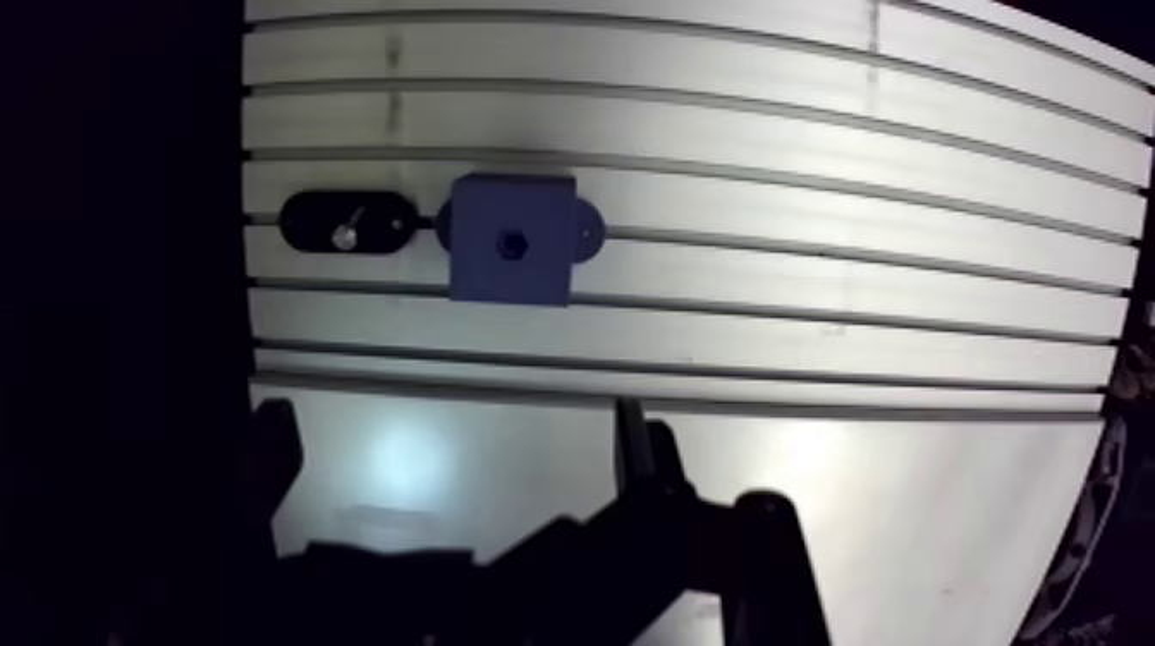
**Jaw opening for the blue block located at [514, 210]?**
I'd estimate 76 mm.

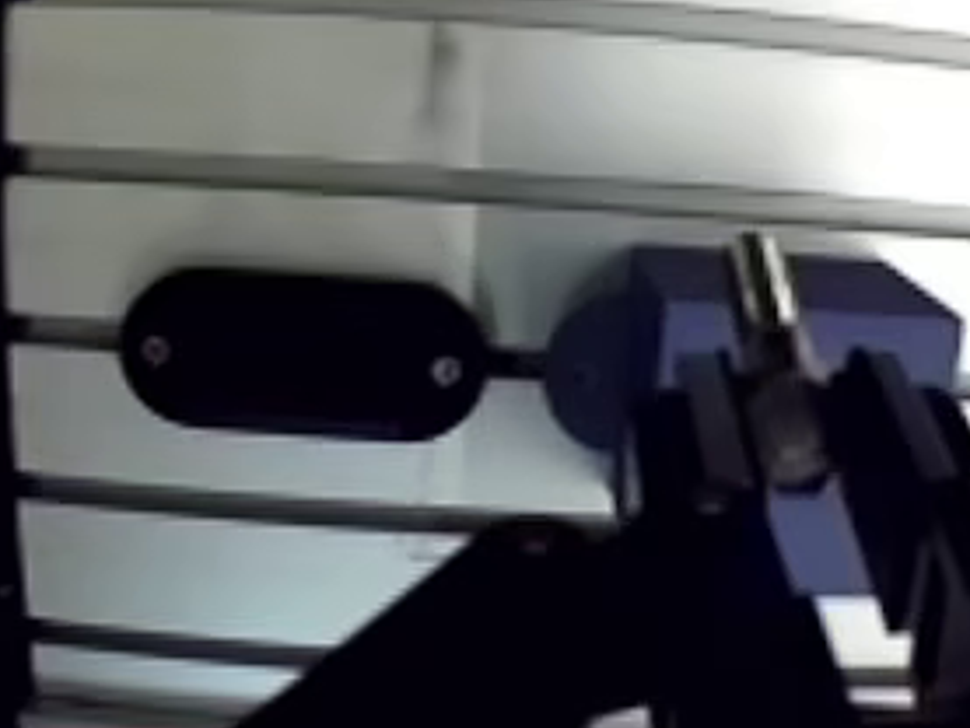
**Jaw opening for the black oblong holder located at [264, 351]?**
I'd estimate 43 mm.

